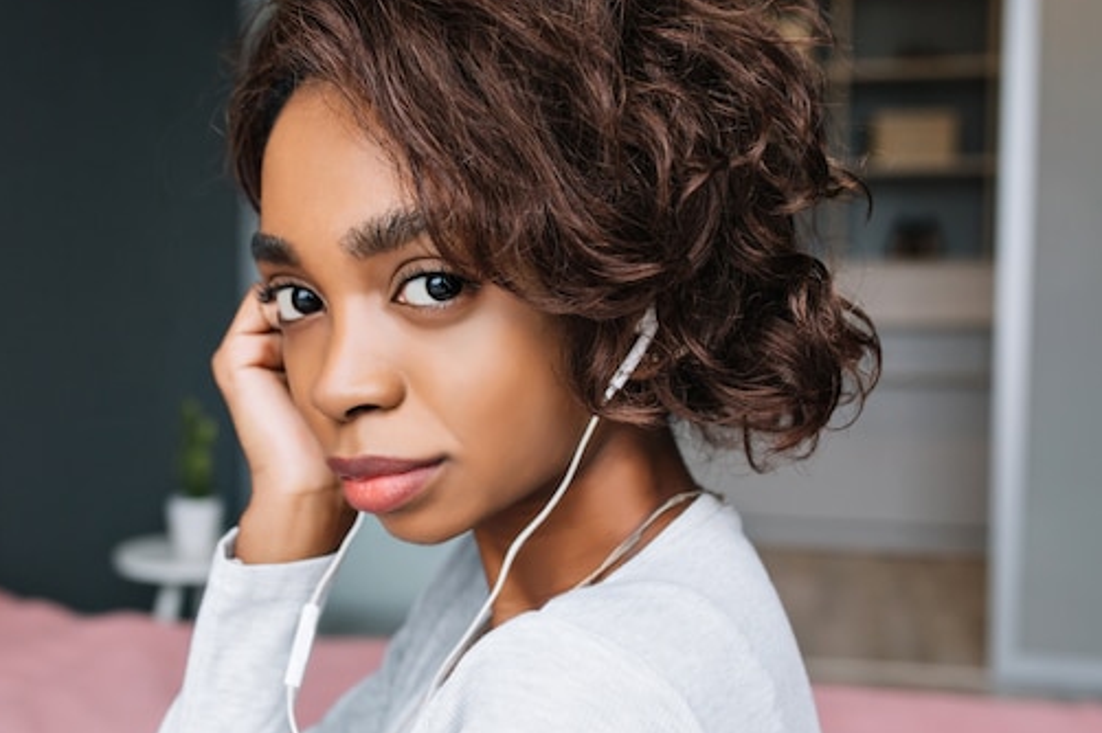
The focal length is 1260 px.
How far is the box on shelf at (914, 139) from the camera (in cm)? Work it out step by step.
Edges: (869, 139), (960, 139)
True size ≈ 33.3 cm
Size in the image = 960 - 869 = 91 px
Depth = focal length · true size / size in the image = 1260 · 33.3 / 91 = 461.1 cm
